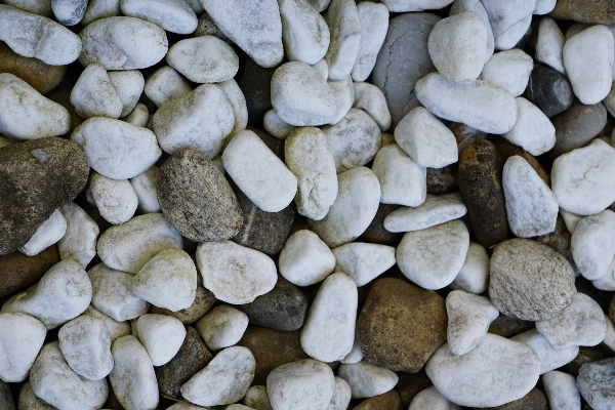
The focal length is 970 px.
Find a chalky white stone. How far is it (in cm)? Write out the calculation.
Position in the image: (117, 147)
Endpoints: (73, 133), (157, 160)
Apparent span = √((157 − 73)² + (160 − 133)²) = 88 px
Actual span ≈ 3.9 cm
Distance from the camera = focal length × actual span ÷ apparent span = 970 × 3.9 ÷ 88 = 43.0 cm
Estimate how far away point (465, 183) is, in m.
0.457
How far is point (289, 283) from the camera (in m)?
0.458
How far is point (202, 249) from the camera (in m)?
0.442
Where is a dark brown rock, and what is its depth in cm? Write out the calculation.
Position in the image: (484, 192)
Endpoints: (477, 140), (491, 246)
Apparent span = √((491 − 477)² + (246 − 140)²) = 107 px
Actual span ≈ 5.0 cm
Distance from the camera = focal length × actual span ÷ apparent span = 970 × 5.0 ÷ 107 = 45.3 cm
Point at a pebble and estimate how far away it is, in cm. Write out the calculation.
Position in the image: (404, 62)
Endpoints: (393, 125), (414, 13)
Apparent span = √((414 − 393)² + (125 − 13)²) = 114 px
Actual span ≈ 5.5 cm
Distance from the camera = focal length × actual span ÷ apparent span = 970 × 5.5 ÷ 114 = 46.8 cm
